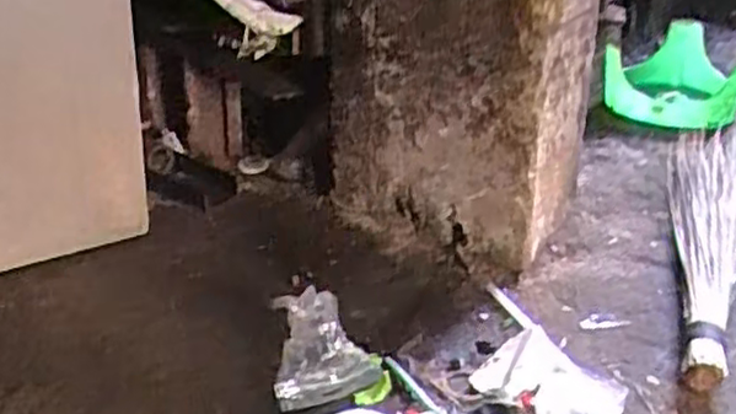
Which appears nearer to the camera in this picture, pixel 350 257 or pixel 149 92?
pixel 350 257

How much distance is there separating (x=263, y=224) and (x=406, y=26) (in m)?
0.372

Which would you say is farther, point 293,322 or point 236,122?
point 236,122

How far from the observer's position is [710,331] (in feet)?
3.442

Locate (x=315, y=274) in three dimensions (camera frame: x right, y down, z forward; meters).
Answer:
(-0.073, 0.094, 1.227)

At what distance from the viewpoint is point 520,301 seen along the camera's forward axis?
45.94 inches

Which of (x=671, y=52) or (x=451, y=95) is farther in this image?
(x=671, y=52)

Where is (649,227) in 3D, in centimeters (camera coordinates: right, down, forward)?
(40.0, 3.0, 126.0)

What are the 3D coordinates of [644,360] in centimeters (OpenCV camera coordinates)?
(32.7, 18.2, 105.1)

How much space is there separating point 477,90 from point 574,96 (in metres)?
0.135

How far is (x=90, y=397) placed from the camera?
1046mm

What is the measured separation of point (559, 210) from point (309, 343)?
43.6 centimetres

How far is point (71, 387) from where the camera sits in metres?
1.059

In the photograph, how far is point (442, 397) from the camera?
1.022 metres

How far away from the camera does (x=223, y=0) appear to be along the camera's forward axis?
123.8cm

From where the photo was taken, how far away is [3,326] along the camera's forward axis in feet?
3.961

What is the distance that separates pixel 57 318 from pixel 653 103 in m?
1.023

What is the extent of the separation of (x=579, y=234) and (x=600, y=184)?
0.129 m

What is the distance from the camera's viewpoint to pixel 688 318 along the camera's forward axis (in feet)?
3.511

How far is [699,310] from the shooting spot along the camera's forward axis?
1.079 m

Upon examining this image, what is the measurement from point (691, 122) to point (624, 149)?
4.74 inches

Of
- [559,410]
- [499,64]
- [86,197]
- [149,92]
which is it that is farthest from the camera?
[149,92]

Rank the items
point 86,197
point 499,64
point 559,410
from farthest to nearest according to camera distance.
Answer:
point 86,197, point 499,64, point 559,410
